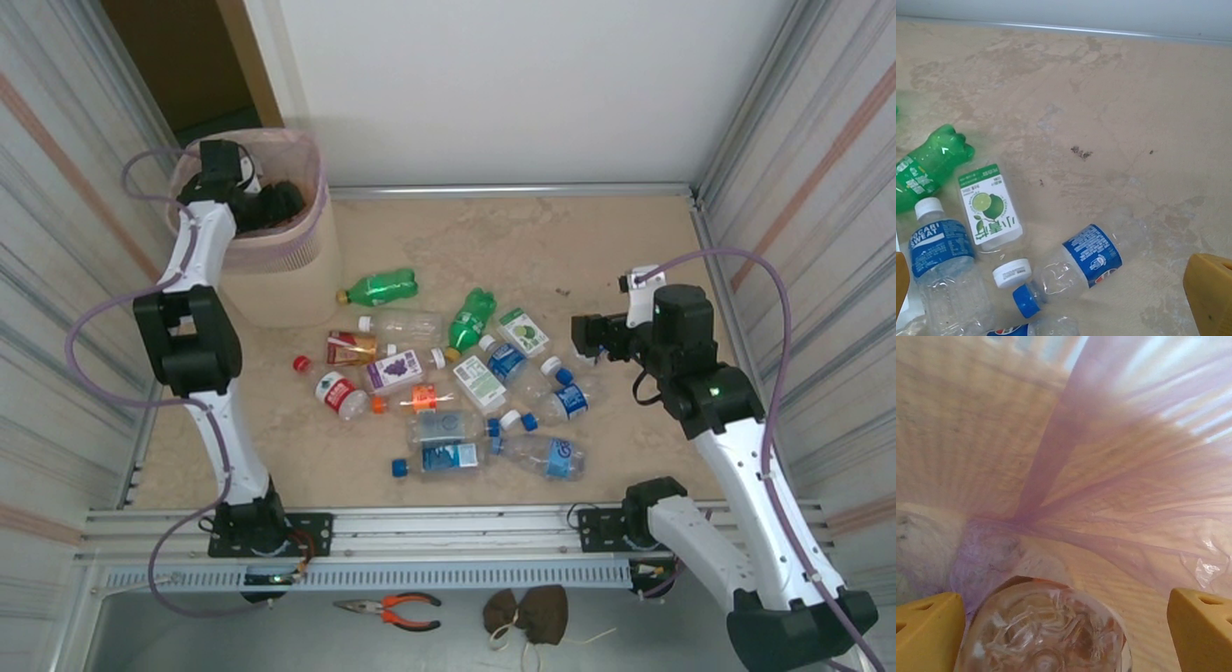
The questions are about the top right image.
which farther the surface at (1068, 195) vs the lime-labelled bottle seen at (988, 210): The surface at (1068, 195)
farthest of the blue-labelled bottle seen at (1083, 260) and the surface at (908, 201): The surface at (908, 201)
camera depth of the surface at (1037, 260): 0.33 meters
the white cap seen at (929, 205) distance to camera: 0.31 meters
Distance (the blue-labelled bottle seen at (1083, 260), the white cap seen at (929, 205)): 0.19 meters
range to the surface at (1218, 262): 0.09 meters
